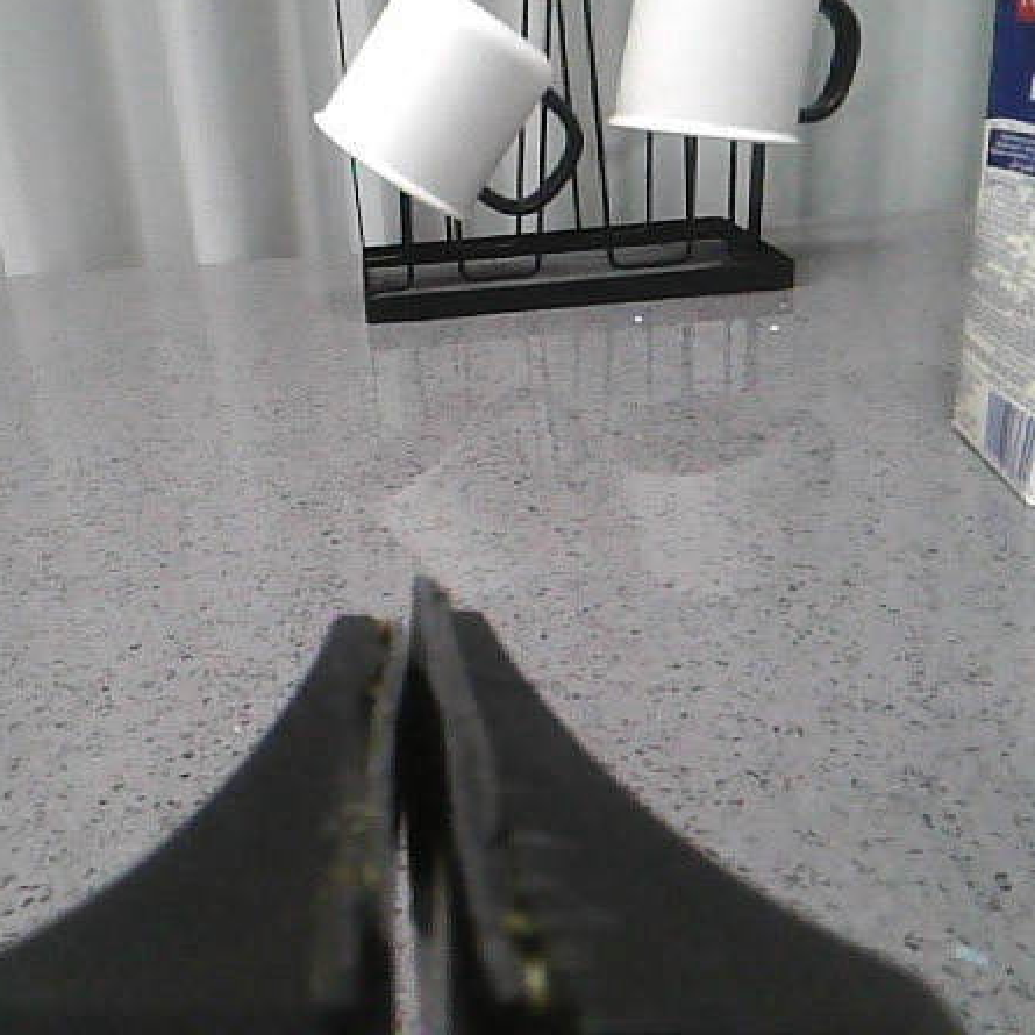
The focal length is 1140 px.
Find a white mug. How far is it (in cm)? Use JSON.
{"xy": [440, 87], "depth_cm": 53.0}
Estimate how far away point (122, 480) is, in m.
0.431
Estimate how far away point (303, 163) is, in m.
0.776
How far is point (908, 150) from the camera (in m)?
0.774
